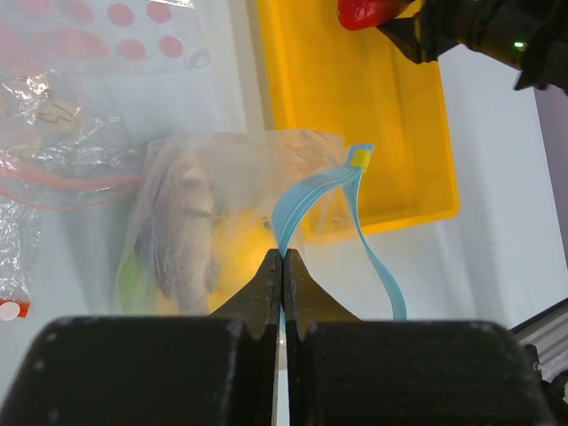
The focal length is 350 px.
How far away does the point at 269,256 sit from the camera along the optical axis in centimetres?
13.4

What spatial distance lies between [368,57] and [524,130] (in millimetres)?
370

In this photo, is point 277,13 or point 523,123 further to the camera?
point 523,123

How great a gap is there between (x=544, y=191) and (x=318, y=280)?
53.2 cm

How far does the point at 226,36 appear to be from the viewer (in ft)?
1.38

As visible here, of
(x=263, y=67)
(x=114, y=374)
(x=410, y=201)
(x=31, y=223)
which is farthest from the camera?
(x=410, y=201)

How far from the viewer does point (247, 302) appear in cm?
8.9

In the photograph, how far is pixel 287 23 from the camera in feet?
1.50

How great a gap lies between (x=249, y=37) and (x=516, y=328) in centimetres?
65.3

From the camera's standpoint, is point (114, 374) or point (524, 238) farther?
point (524, 238)

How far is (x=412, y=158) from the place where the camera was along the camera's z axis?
521 millimetres

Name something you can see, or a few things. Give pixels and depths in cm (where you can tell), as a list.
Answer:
- fish [182, 231]: 33.9 cm
- zipper [307, 191]

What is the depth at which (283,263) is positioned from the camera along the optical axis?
0.13m

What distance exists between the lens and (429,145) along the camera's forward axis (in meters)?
0.50

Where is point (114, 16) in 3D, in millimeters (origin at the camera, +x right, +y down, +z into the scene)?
(-184, -212, 364)

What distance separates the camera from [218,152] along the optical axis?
1.272ft

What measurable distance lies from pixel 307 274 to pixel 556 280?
77.2cm

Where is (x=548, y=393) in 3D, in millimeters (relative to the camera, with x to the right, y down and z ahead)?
(373, 253, 490)
